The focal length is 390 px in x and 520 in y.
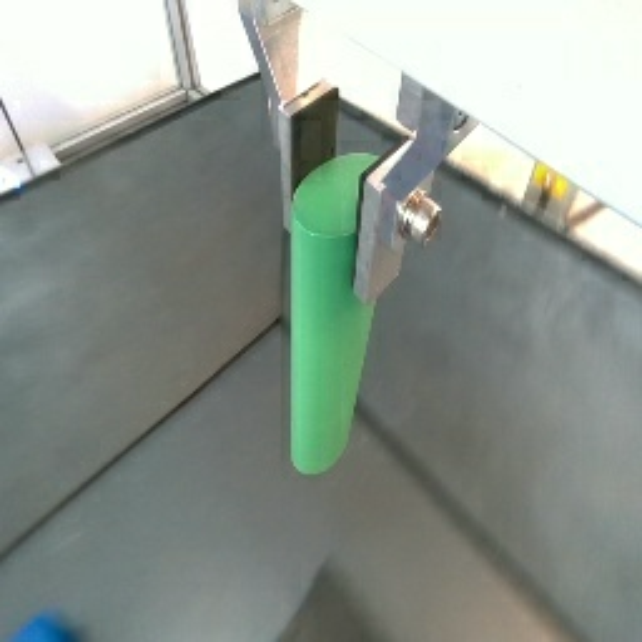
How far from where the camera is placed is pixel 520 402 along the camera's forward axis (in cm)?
34.5

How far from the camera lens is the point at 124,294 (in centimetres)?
40.4

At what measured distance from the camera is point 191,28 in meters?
0.838

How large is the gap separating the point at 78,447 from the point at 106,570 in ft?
0.308

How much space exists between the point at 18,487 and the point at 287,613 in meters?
0.261

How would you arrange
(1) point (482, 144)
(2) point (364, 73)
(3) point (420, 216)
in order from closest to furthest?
(3) point (420, 216) → (1) point (482, 144) → (2) point (364, 73)

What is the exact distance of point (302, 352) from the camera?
0.180 metres

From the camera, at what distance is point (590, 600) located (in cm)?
30.7

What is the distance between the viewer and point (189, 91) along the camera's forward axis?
89.3cm

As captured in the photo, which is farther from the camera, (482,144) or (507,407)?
(482,144)

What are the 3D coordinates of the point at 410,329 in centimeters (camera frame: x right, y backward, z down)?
(9.9, -40.3, 0.5)

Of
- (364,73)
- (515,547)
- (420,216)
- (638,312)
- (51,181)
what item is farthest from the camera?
(364,73)

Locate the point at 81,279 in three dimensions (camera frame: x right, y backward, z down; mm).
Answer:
(-229, -385, -33)

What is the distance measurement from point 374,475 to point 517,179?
360 mm

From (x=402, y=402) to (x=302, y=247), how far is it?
11.37 inches

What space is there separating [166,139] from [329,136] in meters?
0.343

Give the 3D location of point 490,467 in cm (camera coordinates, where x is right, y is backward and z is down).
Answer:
(16.0, -35.2, 9.7)

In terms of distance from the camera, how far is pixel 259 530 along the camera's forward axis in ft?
1.200

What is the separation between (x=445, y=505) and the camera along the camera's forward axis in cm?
37.6

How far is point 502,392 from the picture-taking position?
353 mm

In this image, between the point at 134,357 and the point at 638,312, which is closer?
the point at 638,312

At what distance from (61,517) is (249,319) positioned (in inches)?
9.48

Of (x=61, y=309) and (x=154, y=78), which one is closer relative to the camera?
(x=61, y=309)
